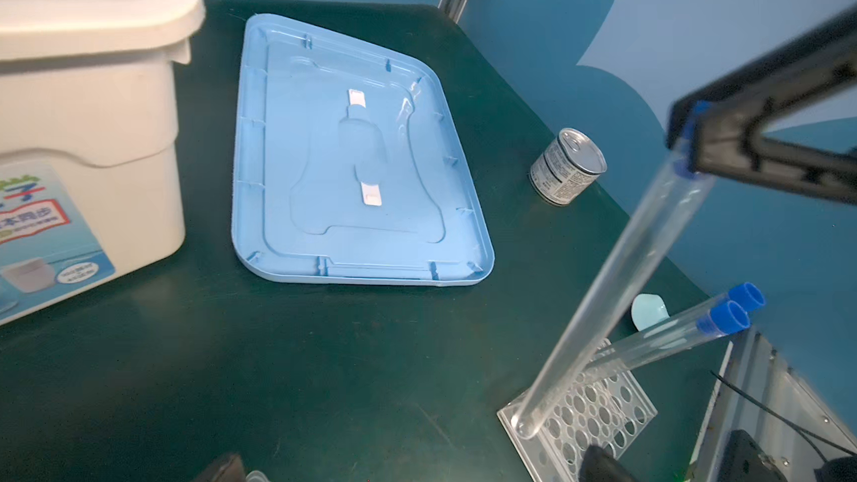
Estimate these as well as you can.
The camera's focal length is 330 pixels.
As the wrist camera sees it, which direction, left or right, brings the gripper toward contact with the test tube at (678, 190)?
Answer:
right
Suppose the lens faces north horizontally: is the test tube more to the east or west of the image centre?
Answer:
east
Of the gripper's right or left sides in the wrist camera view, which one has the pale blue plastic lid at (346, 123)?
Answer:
left
